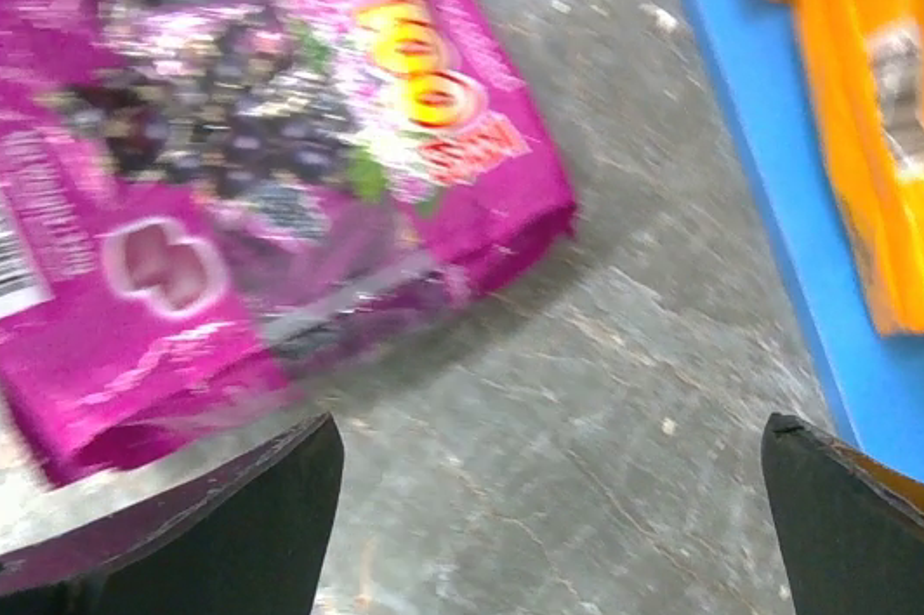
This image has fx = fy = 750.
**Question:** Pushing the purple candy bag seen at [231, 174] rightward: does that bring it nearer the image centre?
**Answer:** yes

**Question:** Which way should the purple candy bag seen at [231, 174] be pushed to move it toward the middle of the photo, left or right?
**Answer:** right

